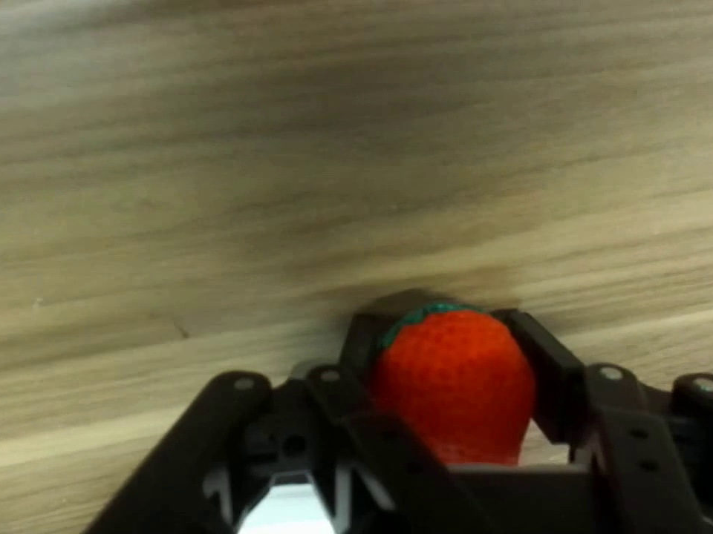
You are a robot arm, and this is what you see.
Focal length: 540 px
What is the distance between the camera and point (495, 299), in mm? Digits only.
170

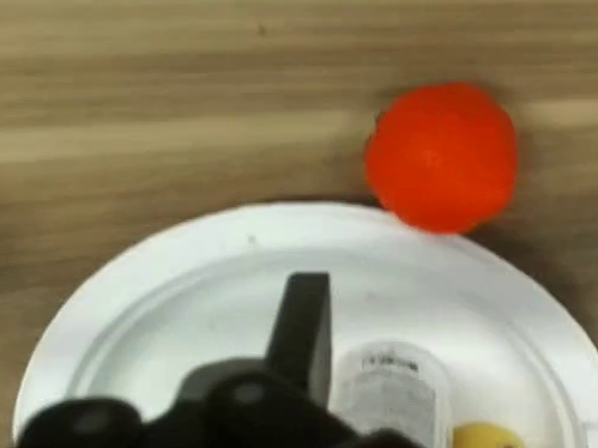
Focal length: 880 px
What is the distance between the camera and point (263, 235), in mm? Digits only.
281

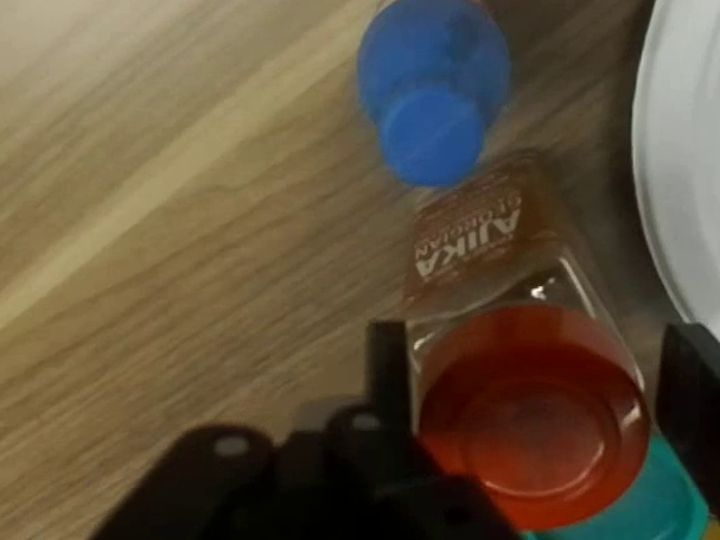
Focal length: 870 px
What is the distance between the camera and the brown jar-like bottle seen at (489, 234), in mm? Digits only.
201

